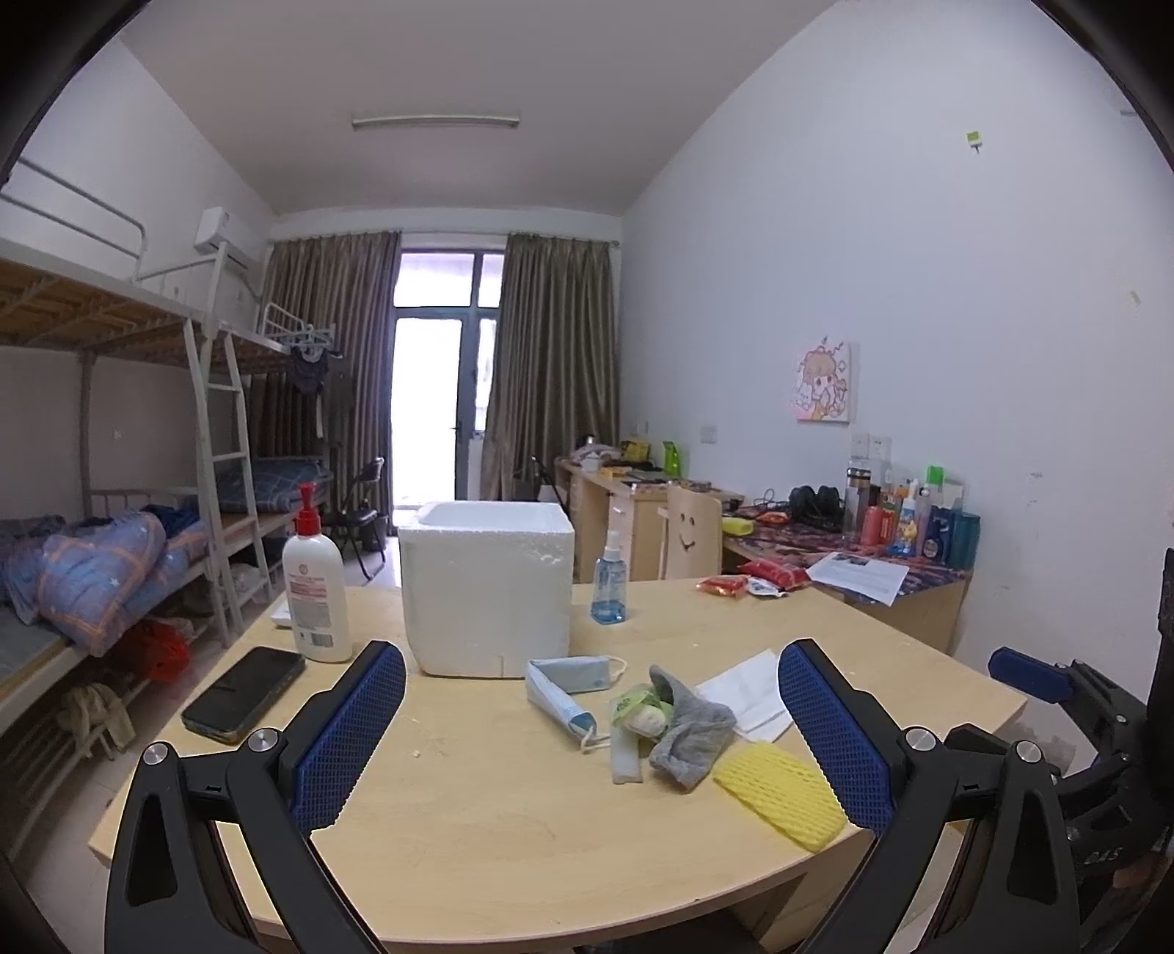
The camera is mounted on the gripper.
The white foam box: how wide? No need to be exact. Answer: The span of the white foam box from edge to edge is 17 cm.
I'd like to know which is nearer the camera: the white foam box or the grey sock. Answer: Comparing the white foam box with the grey sock, the nearer to the camera is the grey sock.
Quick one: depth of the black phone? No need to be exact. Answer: The estimated depth of the black phone from the camera is 29 cm.
